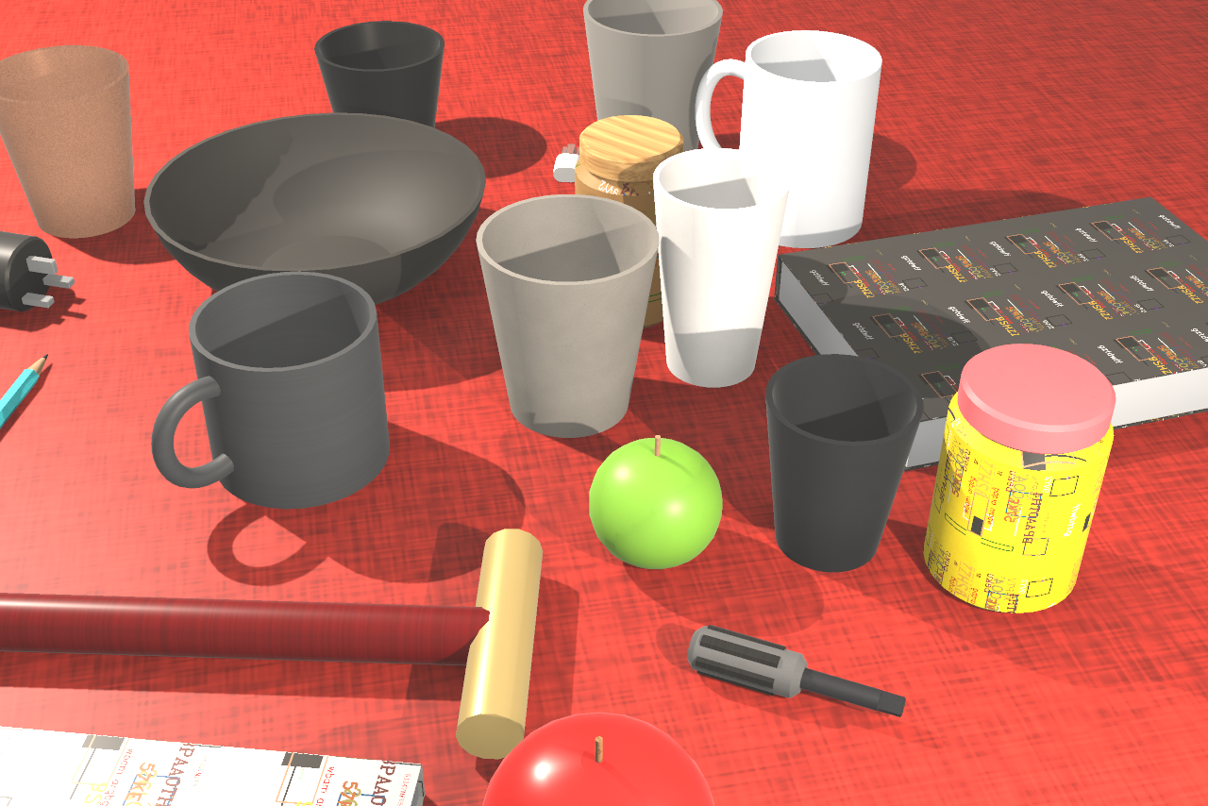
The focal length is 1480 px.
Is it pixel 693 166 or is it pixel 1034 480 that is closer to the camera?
pixel 1034 480

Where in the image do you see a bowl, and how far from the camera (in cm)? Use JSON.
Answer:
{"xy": [318, 201], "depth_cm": 93.6}

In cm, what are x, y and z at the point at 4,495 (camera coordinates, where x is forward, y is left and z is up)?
(72.2, 29.3, -4.5)

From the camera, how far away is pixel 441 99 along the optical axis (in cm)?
109.8

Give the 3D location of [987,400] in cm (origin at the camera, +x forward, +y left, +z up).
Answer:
(61.1, -15.9, 0.1)

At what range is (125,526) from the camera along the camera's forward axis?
27.72 inches

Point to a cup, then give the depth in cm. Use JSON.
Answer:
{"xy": [716, 259], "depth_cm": 74.4}

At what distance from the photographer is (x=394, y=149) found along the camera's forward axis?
934 millimetres

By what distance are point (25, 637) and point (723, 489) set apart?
32.6cm

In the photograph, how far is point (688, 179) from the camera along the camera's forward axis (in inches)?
30.84

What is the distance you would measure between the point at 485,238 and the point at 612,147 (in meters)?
0.100

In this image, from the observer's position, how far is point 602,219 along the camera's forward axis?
0.765 metres

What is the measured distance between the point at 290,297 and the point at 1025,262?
415mm

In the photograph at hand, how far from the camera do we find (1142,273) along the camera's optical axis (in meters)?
0.841

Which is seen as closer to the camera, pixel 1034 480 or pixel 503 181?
pixel 1034 480

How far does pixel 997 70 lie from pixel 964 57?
3.2 centimetres

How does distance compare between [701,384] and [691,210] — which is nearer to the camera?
[691,210]

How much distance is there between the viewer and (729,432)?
767 millimetres

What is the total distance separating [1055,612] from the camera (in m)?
0.661
